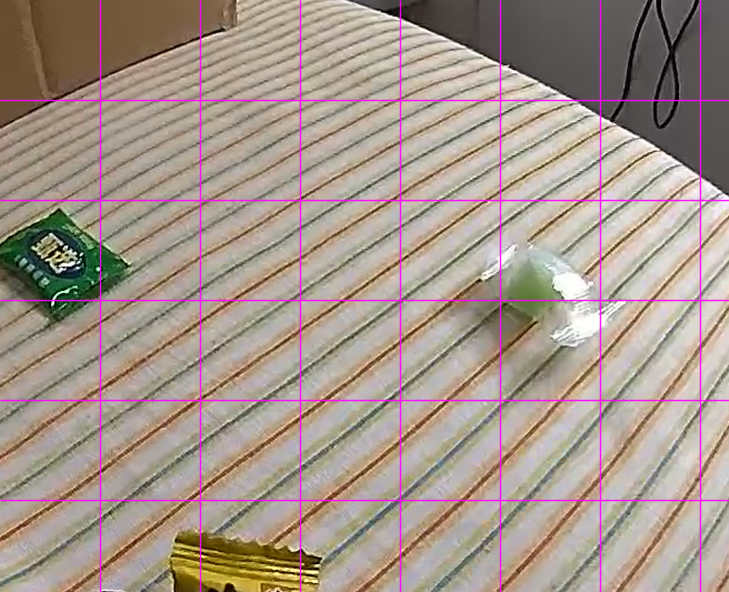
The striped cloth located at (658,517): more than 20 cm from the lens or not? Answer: No
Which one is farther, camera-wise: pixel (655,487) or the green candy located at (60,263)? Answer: The green candy located at (60,263)
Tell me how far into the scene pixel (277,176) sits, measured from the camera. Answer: 21.0 cm
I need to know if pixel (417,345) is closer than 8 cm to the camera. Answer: No
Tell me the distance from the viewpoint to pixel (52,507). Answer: 12.8 cm
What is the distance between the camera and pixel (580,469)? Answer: 14.4 cm
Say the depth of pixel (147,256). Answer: 18.3 cm
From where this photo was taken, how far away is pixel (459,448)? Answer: 14.6 cm
